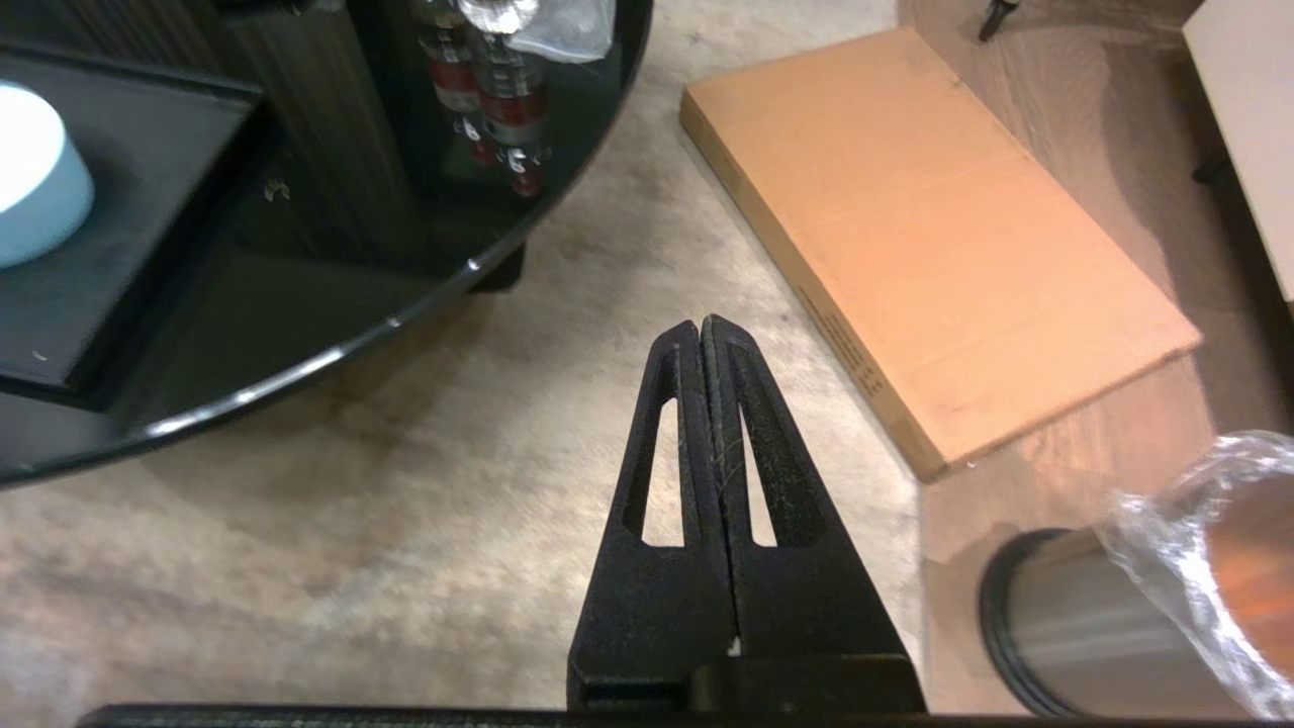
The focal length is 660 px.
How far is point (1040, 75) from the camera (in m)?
1.252
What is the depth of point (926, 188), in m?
0.961
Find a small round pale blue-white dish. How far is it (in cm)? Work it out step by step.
Pixel: (47, 185)
Opposite edges: (47, 102), (47, 252)
Span in the image = 252 - 102 = 150 px
Physical span ≈ 9.1 cm
Depth = focal length · physical span / span in the image = 660 · 9.1 / 150 = 40.0 cm
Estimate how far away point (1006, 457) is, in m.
0.864
